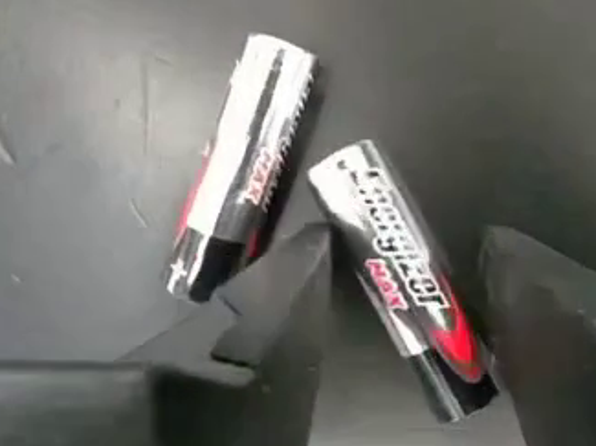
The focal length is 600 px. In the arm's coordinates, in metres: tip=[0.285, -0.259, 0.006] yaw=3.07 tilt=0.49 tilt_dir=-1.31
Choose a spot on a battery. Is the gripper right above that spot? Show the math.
Battery: at (362, 193)
Going straight down, the gripper lands at: (408, 257)
Error right in the picture ≈ -0.009 m
Error up in the picture ≈ 0.011 m
Picture right, in the arm's axes = (cos(yaw), sin(yaw)) = (cos(3.07), sin(3.07)) = (-0.997, 0.072)
Picture up, in the arm's axes = (-sin(yaw), cos(yaw)) = (-0.072, -0.997)
Move = error right × picture right + error up × picture up = -0.009 × (-0.997, 0.072) + 0.011 × (-0.072, -0.997) = (0.008, -0.012) m
Target = tip + move = (0.285, -0.259) + (0.008, -0.012) = (0.293, -0.271) m
Length of the move = √(0.008² + (-0.012)²) = 0.014 m
Lined up (within 0.02 m)? 0.014 < 0.02, so yes
